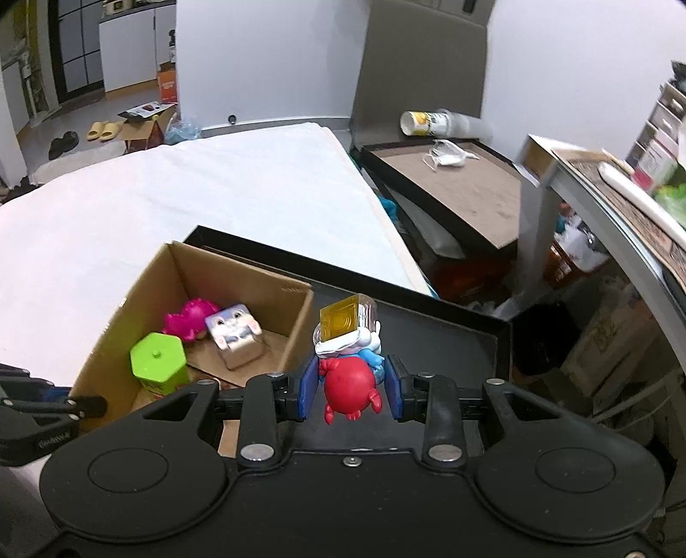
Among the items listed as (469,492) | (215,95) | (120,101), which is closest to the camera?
(469,492)

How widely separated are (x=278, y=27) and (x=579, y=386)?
1.672 m

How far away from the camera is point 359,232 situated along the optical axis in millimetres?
454

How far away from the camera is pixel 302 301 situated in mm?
272

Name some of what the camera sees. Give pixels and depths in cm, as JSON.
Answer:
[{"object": "face mask", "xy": [448, 153], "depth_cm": 69.7}, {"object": "tipped-over cup", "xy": [422, 122], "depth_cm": 69.5}]

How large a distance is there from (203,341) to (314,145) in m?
0.449

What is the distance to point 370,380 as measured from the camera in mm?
123

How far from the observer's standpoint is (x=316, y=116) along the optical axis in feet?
5.067

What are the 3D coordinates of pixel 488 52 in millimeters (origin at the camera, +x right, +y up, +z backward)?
(401, 681, -696)

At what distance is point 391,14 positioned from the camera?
554mm

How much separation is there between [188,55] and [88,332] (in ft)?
4.489

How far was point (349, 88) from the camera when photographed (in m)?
1.460

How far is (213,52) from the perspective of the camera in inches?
41.71

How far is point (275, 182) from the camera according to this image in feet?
1.662

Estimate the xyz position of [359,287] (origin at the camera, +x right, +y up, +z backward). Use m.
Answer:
(0.009, -0.005, -0.371)

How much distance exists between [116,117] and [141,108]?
67.0 centimetres

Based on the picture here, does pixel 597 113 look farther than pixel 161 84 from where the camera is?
No

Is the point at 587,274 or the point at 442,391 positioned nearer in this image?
the point at 442,391
